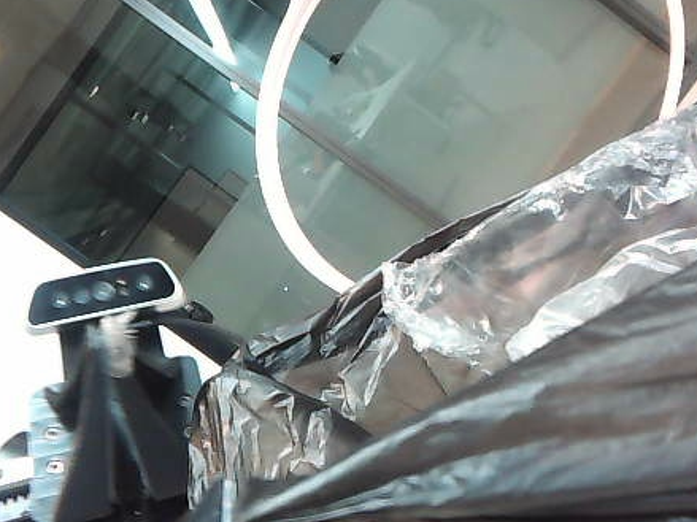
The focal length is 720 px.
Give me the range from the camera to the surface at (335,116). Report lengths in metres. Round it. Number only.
2.84

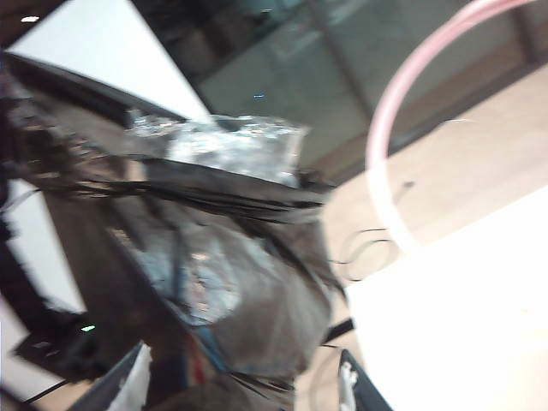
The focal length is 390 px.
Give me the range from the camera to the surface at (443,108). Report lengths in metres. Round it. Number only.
2.73

